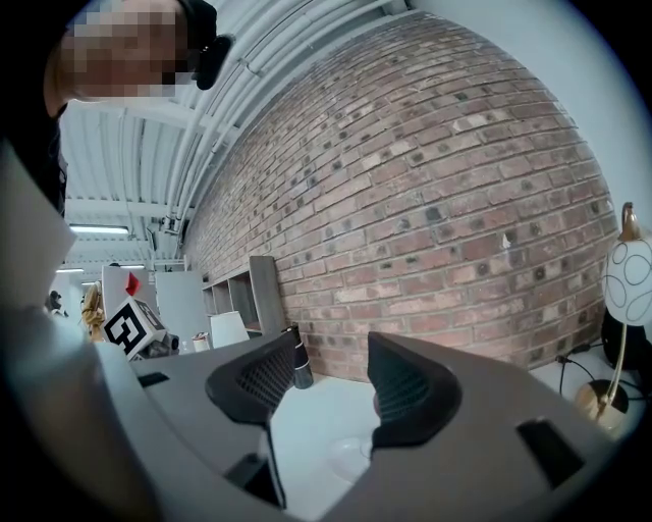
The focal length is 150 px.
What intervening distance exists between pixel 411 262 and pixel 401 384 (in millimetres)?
391

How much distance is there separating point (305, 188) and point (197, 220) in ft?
7.326

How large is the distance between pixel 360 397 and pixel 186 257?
10.855 feet

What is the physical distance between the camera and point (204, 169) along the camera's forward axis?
1204mm

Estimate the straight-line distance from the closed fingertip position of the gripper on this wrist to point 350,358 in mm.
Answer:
524

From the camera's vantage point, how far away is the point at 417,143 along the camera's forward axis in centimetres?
36.8

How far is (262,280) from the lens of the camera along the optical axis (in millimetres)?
653

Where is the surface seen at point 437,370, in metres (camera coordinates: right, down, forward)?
(0.047, 0.048, 0.050)

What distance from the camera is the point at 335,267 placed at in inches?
21.43

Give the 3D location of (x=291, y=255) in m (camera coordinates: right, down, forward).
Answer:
(-0.165, -0.018, 0.668)

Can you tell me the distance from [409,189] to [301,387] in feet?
2.638

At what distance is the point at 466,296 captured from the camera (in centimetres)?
32.2

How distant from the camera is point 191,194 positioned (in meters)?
1.442

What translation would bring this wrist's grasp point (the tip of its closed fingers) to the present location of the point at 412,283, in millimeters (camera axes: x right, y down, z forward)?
(243, 16, 298)

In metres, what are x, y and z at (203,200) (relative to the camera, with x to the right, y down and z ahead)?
(-1.691, -0.796, 1.653)

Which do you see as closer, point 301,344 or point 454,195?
point 454,195

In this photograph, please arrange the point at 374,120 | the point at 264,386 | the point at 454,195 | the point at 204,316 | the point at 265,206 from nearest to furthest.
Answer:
the point at 264,386, the point at 454,195, the point at 374,120, the point at 265,206, the point at 204,316

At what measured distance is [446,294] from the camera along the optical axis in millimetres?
351

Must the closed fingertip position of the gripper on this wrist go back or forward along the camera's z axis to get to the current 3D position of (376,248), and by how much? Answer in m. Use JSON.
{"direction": "forward", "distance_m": 0.353}

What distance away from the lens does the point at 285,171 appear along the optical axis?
0.686 meters

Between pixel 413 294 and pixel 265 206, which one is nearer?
pixel 413 294

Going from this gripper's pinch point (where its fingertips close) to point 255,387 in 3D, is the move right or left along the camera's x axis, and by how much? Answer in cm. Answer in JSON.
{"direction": "left", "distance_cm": 2.9}

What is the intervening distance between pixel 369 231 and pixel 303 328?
0.496 m

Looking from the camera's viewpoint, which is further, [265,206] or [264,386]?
[265,206]

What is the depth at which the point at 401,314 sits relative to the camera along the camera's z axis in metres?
0.419

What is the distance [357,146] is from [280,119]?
2.142ft

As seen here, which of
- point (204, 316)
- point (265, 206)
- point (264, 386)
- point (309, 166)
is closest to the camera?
point (264, 386)
